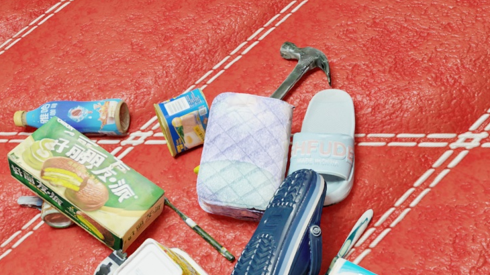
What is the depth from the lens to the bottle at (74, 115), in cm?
114.1
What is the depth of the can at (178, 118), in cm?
105.0
